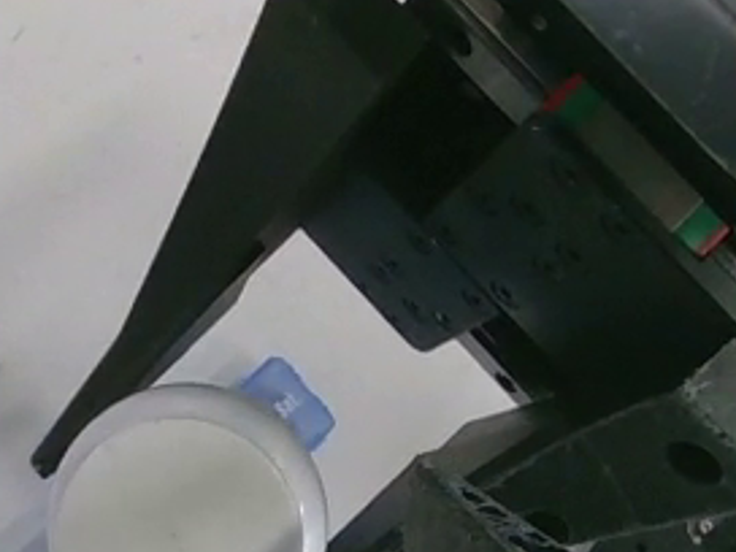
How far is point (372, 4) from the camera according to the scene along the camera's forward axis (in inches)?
5.93

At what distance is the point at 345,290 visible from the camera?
1.643 ft

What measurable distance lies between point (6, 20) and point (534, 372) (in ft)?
1.083

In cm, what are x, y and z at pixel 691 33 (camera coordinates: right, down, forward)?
(2.9, -2.2, 10.7)

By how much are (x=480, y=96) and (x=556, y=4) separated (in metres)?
0.019

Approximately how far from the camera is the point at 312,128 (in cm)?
16.3

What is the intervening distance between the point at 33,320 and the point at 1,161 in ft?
0.234

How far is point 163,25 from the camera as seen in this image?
50.4cm

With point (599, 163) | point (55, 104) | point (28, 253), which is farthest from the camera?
point (55, 104)

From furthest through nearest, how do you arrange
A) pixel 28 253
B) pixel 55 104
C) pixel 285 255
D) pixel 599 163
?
pixel 285 255 → pixel 55 104 → pixel 28 253 → pixel 599 163

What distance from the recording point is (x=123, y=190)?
0.457 meters

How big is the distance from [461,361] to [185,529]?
0.369 m

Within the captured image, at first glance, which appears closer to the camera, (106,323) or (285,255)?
(106,323)

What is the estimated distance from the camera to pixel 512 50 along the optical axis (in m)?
0.160

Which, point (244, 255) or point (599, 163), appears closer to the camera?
point (599, 163)

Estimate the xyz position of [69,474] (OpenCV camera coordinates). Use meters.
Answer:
(-0.047, 0.031, 0.162)

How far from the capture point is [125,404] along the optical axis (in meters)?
0.174

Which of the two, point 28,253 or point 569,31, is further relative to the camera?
point 28,253

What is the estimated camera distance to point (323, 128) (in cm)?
16.2

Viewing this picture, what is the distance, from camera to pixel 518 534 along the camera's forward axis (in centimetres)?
11.6

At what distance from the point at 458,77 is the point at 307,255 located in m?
0.330

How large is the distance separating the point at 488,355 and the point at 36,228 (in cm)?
25.6

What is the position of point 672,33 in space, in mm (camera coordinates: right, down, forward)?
(28, -22, 108)
